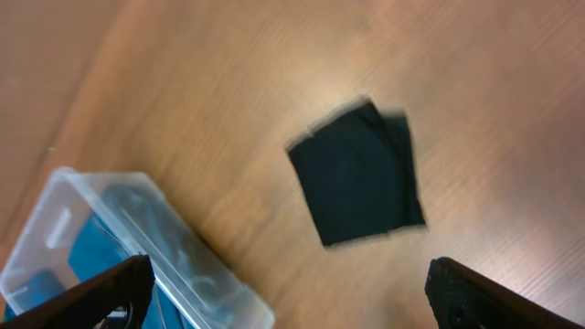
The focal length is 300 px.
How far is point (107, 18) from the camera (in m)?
0.526
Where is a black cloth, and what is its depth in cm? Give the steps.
Pixel: (352, 161)
Edge pixels: (342, 114), (369, 234)
Span in the image = sqrt((369 - 342)**2 + (234 - 114)**2) = 123 px
True span ~ 16.4 cm
Distance from the camera = focal length * true span / span in the image = 300 * 16.4 / 123 = 40.0 cm
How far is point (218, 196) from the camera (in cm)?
48.0
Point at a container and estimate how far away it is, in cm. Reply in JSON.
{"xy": [119, 197], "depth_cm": 43.1}
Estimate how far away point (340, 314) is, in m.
0.428
